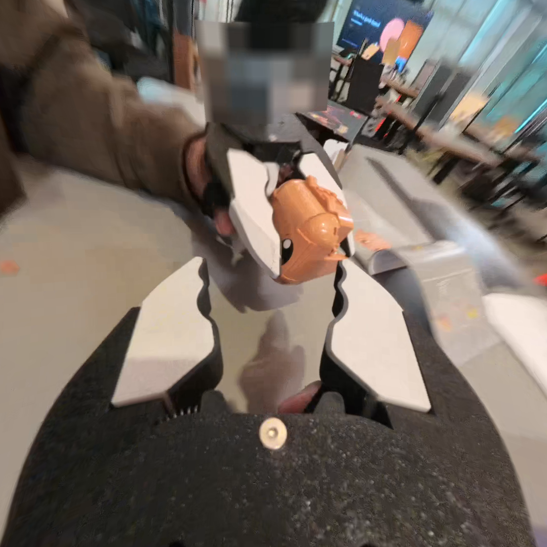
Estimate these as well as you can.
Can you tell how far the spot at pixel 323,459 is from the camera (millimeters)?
It's roughly 46 mm from the lens.
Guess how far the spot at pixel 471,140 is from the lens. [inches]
The camera is 149.4 in from the spot at pixel 471,140.
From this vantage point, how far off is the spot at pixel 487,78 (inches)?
188.2 in.
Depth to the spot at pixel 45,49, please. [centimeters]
22.1 cm from the camera.
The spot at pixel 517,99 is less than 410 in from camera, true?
yes
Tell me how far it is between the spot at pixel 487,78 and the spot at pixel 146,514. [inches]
Best guess: 303.0 in.
